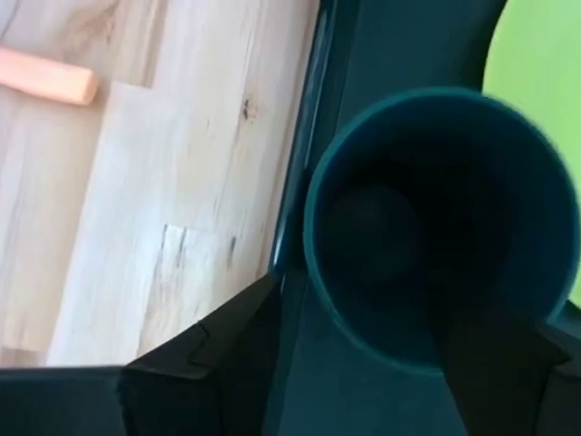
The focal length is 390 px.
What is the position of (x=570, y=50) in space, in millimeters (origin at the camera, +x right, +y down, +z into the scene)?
(161, -96, 213)

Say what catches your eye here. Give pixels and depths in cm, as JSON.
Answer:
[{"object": "cup", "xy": [447, 218], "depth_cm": 18.2}]

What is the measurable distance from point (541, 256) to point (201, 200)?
0.17 metres

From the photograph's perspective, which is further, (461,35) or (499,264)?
(461,35)

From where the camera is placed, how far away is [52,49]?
222mm

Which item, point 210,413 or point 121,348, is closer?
point 210,413

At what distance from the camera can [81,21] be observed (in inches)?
8.78

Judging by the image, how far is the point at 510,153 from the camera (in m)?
0.12

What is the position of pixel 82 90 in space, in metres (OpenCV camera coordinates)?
(-0.106, -0.065, 0.207)

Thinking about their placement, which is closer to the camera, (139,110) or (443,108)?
(443,108)

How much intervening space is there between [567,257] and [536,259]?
0.040ft

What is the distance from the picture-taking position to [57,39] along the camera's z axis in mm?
222

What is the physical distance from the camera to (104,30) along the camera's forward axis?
0.22m

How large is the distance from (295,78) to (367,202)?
3.20 inches

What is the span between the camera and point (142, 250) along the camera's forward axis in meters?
0.22

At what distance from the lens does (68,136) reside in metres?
0.22

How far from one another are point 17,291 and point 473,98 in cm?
23.5

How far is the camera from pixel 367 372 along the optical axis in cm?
21.0
